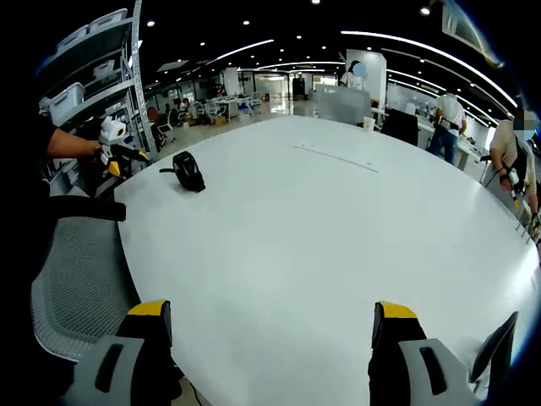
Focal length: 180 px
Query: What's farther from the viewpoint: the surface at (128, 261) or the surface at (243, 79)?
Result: the surface at (243, 79)
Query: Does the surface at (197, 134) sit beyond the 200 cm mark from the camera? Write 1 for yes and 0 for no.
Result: 1
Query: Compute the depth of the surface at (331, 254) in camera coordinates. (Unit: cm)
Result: ~24.0 cm
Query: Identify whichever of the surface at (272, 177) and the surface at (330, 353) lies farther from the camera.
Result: the surface at (272, 177)
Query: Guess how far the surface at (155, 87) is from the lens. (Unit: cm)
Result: ~383.0 cm
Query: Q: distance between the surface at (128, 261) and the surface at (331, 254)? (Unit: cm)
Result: ~34.5 cm
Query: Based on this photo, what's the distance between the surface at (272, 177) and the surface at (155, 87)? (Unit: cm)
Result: ~664.1 cm
